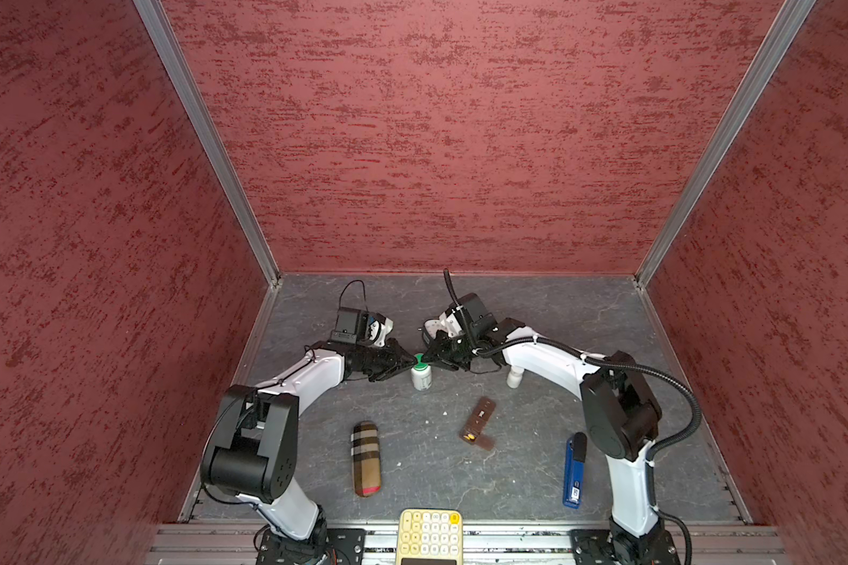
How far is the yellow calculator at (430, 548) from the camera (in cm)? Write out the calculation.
Actual size ≈ 12.9 cm
Endpoints: (396, 548), (463, 548)
Apparent size = 463 - 396 = 67 px
Focal length ≈ 390 px
Depth = focal length × actual size / apparent size = 390 × 12.9 / 67 = 75.1 cm
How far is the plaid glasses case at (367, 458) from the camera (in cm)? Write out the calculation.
Actual size ≈ 16.2 cm
Endpoints: (365, 420), (369, 496)
Apparent size = √((369 - 365)² + (496 - 420)²) = 76 px
Depth = focal length × actual size / apparent size = 390 × 16.2 / 76 = 83.1 cm
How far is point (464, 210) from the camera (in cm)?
107.5
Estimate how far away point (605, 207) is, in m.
1.065
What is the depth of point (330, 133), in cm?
91.5
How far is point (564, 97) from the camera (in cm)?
84.3
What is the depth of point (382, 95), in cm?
84.1
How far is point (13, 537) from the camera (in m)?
0.519
